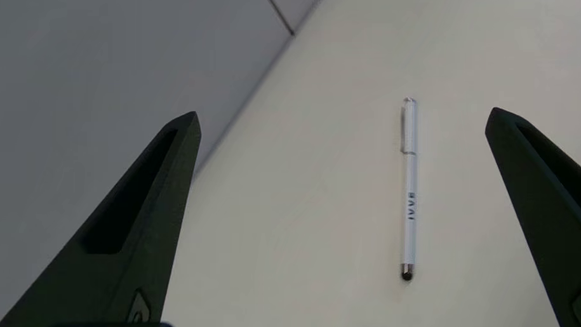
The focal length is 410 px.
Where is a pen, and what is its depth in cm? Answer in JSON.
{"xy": [410, 187], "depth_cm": 31.8}
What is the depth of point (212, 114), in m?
0.386
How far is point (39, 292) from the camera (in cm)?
6.7
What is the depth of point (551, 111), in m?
0.304
